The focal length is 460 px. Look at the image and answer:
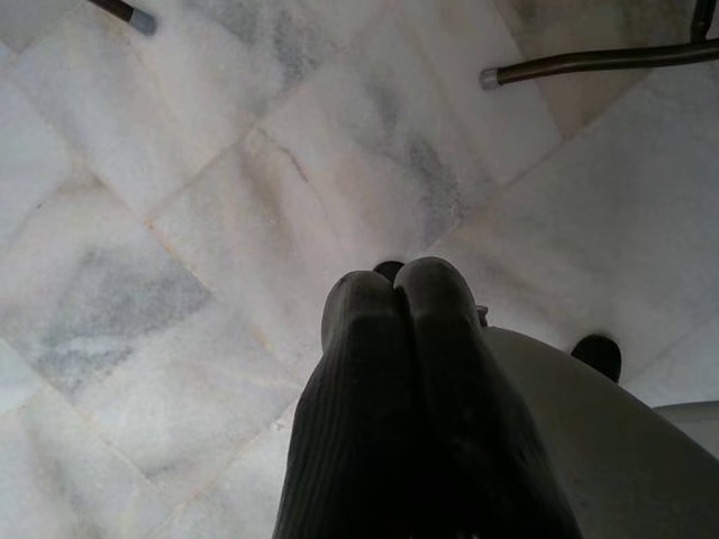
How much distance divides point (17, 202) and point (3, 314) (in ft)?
0.521

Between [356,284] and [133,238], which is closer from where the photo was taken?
[356,284]

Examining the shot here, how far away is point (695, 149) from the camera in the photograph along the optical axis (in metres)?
0.627

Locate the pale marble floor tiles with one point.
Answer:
[169, 224]

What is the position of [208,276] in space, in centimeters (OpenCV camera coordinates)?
(-21.5, 1.2, 63.5)

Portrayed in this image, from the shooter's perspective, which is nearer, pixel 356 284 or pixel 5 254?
pixel 356 284

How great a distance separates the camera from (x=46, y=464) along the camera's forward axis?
650 mm

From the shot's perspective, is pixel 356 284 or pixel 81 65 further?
pixel 81 65

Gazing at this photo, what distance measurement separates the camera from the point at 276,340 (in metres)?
0.639

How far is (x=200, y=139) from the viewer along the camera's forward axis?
626 mm

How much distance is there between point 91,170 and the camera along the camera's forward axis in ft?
2.065

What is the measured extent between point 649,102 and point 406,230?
377mm

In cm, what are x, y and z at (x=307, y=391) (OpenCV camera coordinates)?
(-0.9, 1.9, 7.1)

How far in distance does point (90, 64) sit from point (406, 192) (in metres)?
0.466

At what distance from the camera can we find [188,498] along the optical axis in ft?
2.136

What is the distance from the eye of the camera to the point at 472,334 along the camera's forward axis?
69 mm

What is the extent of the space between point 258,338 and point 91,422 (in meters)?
0.270

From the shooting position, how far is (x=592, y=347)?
628mm
